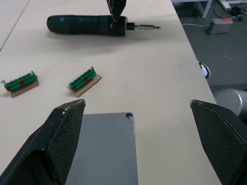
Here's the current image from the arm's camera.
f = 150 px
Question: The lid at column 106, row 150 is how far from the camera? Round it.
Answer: It's about 14 centimetres away.

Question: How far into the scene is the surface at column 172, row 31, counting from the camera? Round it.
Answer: Looks like 31 centimetres.

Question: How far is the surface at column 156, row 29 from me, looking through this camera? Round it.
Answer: It's 32 centimetres away.

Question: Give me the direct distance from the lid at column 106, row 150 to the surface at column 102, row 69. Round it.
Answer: Around 16 centimetres.

